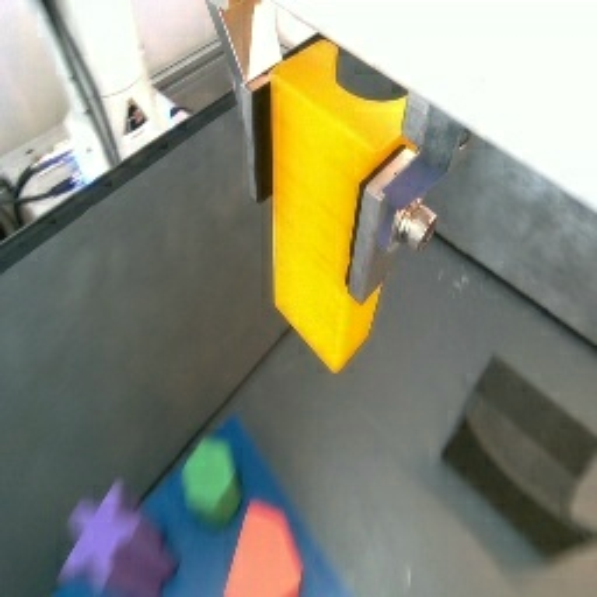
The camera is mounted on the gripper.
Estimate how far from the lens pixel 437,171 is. 10.1 cm
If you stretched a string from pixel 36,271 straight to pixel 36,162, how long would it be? 32.2 cm
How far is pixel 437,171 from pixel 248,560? 24.5 cm
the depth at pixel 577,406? 42.7 cm
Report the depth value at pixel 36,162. 56.1 cm
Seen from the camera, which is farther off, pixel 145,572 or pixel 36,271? pixel 36,271
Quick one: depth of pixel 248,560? 26.4 cm
